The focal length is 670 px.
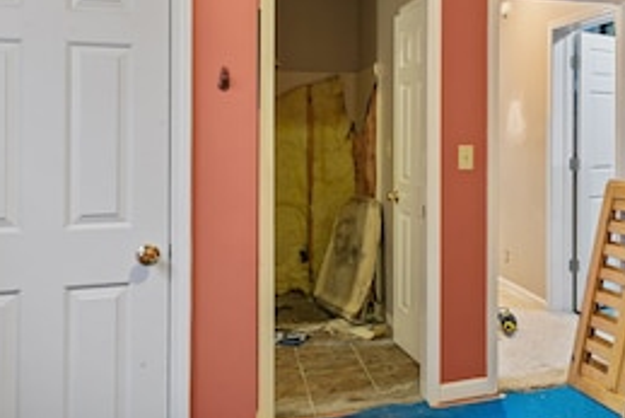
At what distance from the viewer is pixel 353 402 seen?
3520mm

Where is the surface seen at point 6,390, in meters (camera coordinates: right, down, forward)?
(-0.88, 0.53, 2.45)

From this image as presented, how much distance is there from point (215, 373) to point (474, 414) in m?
1.36

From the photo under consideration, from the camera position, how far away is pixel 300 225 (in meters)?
5.44

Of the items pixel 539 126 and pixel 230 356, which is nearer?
pixel 230 356

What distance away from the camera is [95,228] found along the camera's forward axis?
242 cm

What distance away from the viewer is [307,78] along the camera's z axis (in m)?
5.34

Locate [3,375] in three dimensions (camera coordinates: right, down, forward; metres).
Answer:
(-0.89, 0.48, 2.45)

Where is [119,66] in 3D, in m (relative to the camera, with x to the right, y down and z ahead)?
(-0.59, -0.48, 2.36)

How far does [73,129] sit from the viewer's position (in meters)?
2.38

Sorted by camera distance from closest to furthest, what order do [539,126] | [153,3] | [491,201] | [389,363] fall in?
[153,3], [491,201], [389,363], [539,126]

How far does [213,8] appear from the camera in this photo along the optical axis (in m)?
2.40

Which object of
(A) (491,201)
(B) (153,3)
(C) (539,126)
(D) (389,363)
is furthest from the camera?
(C) (539,126)

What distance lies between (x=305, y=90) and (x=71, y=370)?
3.25 m

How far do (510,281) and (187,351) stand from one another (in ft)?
11.6

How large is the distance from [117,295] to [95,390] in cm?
30

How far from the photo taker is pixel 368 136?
4981 millimetres

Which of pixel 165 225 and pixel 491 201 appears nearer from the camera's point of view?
pixel 165 225

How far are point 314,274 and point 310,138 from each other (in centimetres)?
104

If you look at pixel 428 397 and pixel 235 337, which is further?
pixel 428 397

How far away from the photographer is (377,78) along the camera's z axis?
14.9ft

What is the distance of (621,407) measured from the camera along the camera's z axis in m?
2.97

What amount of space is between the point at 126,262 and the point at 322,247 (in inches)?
121
